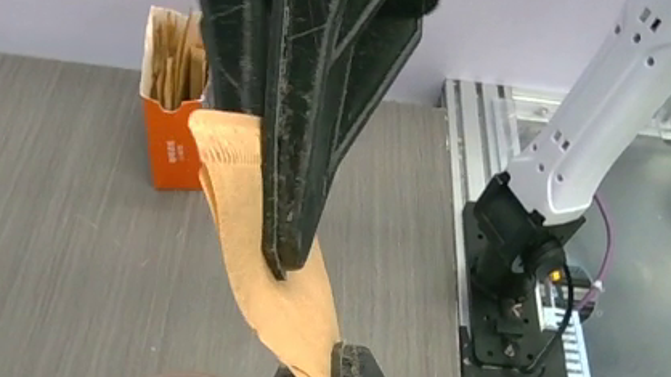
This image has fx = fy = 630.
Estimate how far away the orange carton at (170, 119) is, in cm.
63.7
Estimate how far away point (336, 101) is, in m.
0.122
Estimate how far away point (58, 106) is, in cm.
73.2
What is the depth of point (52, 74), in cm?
76.0
